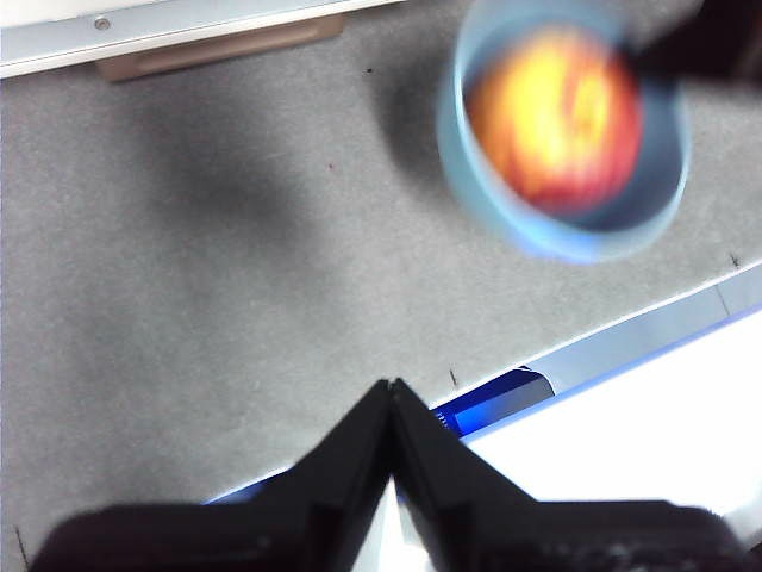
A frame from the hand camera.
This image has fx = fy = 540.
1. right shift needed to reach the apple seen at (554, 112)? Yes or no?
yes
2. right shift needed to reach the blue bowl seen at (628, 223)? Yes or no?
yes
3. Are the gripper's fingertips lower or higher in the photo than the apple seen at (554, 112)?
In the photo, the gripper's fingertips appear lower than the apple seen at (554, 112).
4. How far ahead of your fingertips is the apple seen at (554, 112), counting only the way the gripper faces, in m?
0.163 m or so.
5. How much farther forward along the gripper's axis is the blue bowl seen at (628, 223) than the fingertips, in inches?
6.3 in ahead.
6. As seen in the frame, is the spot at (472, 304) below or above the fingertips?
The spot at (472, 304) appears above the fingertips in the frame.
